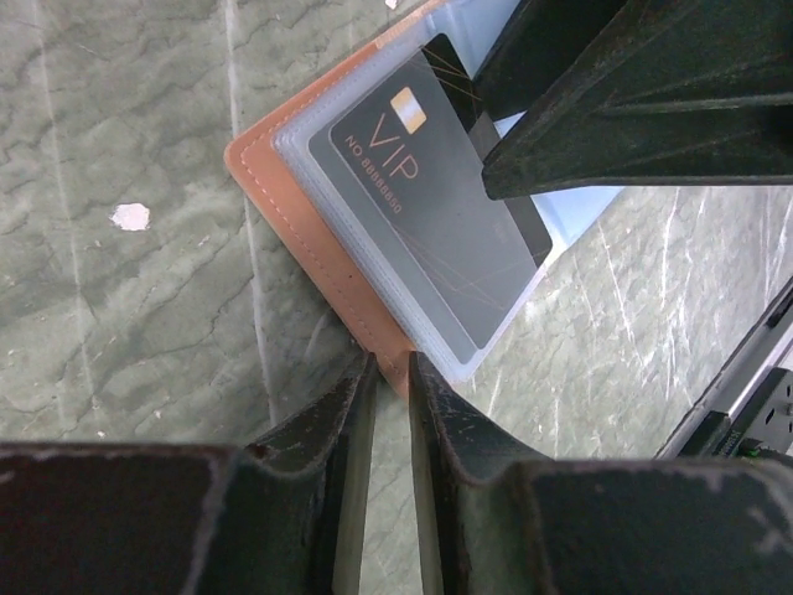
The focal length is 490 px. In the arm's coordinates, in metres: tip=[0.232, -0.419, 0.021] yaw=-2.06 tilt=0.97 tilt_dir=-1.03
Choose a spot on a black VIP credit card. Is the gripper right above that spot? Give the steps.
Black VIP credit card: at (466, 253)
Where the gripper would land: (392, 360)
Offset right in the picture ≈ 0.022 m
Offset up in the picture ≈ 0.033 m
Picture right, in the arm's axes = (cos(yaw), sin(yaw)) = (cos(-2.06), sin(-2.06)) = (-0.470, -0.883)
Picture up, in the arm's axes = (-sin(yaw), cos(yaw)) = (0.883, -0.470)
Move = offset right × picture right + offset up × picture up = 0.022 × (-0.470, -0.883) + 0.033 × (0.883, -0.470) = (0.019, -0.035) m
New position = tip + move = (0.232, -0.419) + (0.019, -0.035) = (0.251, -0.454) m
Distance to move = √(0.019² + (-0.035)²) = 0.040 m
Lined up (within 0.02 m)? 0.040 ≥ 0.02, so no
